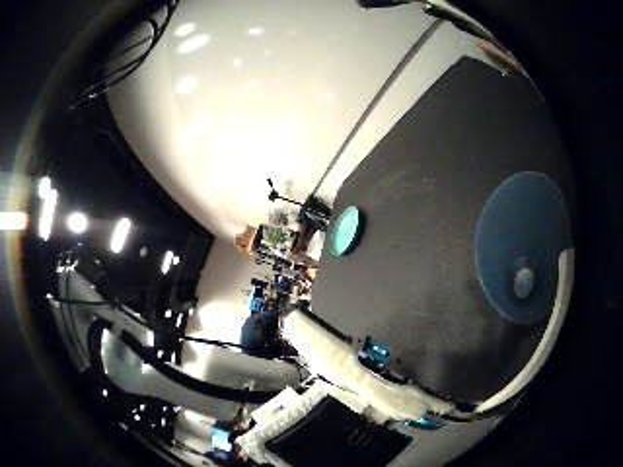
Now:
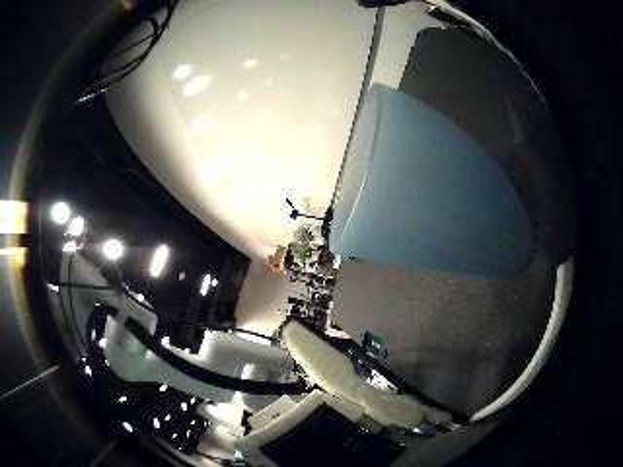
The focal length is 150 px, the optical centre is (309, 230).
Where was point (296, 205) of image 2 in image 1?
[278, 187]
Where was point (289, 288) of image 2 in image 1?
[253, 270]
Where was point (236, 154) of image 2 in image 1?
[221, 120]
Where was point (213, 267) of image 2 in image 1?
[175, 243]
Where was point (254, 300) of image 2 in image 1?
[216, 280]
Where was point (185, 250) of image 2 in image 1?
[148, 222]
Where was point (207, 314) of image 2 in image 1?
[168, 294]
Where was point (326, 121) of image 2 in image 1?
[335, 104]
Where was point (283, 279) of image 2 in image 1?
[248, 260]
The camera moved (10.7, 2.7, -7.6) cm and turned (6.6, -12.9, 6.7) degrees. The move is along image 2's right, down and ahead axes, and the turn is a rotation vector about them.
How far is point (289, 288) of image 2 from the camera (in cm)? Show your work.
In image 1: (253, 270)
Lens distortion: small
With the camera's turn undone = (253, 270) rotated by (-6.6, 12.9, -6.7) degrees = (293, 291)
Disparity in x = 293 - 289 = 4 px, too small to triangulate
Depth by eye ≈ 494.2 cm
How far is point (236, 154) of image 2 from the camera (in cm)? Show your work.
In image 1: (221, 120)
Lens distortion: too large to triangulate
Depth by eye ≈ 107.5 cm
